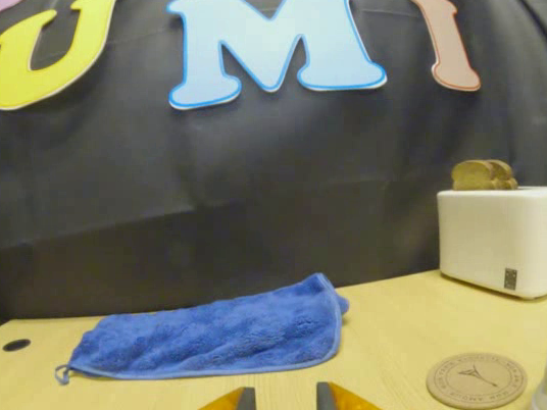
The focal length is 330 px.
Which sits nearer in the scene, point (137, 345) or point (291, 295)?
point (137, 345)

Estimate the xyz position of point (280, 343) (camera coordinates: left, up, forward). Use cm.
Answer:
(-0.7, -18.3, 35.6)

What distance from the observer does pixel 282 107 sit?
1.847 ft

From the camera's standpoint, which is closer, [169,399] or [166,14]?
[169,399]

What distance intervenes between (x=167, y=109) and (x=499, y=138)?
692 millimetres

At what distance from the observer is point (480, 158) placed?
23.71 inches

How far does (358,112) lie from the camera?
1.871ft

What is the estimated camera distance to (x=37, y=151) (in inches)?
20.88

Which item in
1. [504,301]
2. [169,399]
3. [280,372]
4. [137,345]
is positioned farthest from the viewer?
[504,301]

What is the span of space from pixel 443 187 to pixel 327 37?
0.404 meters

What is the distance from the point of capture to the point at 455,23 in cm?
58.2

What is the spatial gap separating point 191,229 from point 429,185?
17.90 inches

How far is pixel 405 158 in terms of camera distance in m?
0.584

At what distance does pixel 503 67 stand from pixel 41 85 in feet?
3.295

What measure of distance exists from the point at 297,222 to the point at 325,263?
0.100 m

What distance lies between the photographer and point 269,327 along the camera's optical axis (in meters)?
0.369

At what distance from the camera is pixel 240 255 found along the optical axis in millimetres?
573

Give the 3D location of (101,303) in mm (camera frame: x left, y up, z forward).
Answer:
(344, -209, 563)

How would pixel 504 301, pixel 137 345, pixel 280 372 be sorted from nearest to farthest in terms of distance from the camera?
pixel 280 372 → pixel 137 345 → pixel 504 301

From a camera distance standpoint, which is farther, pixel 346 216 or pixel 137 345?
pixel 346 216

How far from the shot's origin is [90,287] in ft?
1.835

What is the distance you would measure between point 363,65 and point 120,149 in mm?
475

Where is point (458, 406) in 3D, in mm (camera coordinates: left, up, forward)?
(-146, -174, 181)
